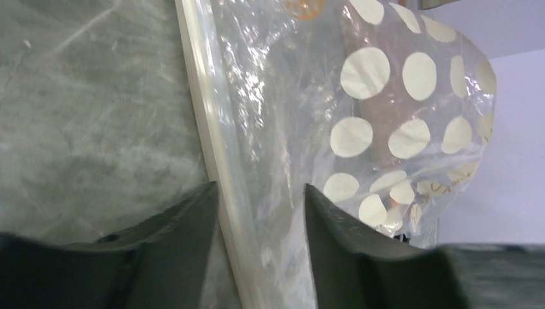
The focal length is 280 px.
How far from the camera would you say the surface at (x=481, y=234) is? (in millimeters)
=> 596 mm
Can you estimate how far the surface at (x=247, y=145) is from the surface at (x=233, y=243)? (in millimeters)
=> 59 mm
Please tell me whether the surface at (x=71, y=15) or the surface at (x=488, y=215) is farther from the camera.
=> the surface at (x=488, y=215)
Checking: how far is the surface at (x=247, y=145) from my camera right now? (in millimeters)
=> 152 mm
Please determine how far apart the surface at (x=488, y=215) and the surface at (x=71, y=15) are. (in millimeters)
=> 762 mm
